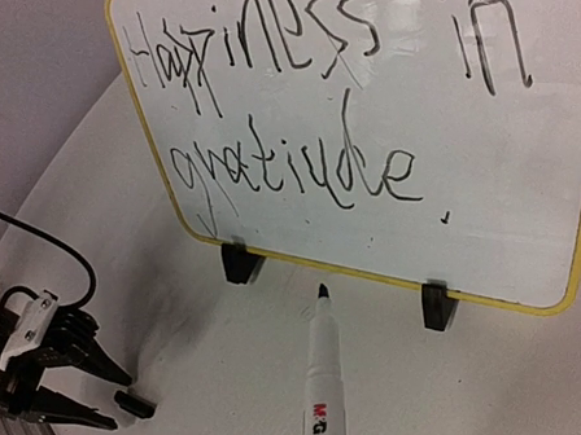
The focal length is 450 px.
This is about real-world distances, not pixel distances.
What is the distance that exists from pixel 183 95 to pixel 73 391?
0.307m

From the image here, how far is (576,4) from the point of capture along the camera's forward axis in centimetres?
12.7

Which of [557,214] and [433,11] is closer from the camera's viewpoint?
[433,11]

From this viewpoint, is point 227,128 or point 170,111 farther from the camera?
point 170,111

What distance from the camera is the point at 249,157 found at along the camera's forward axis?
27.7 cm

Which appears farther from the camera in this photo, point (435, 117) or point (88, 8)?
point (88, 8)

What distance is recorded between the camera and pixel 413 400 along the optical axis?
0.816 ft

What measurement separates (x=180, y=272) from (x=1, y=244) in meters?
0.426

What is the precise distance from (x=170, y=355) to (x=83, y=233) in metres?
0.232

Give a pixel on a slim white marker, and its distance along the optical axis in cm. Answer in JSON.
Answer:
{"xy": [319, 378], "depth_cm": 10.5}

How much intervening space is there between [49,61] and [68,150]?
0.495ft

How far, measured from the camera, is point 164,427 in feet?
1.045

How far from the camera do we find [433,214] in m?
0.228

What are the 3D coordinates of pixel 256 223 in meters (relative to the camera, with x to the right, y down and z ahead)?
(-0.024, 0.004, 0.318)

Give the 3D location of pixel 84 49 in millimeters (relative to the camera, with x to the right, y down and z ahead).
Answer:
(-340, -278, 653)

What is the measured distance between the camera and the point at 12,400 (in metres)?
0.267

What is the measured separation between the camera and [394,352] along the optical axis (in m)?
0.270

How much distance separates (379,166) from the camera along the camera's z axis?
228mm
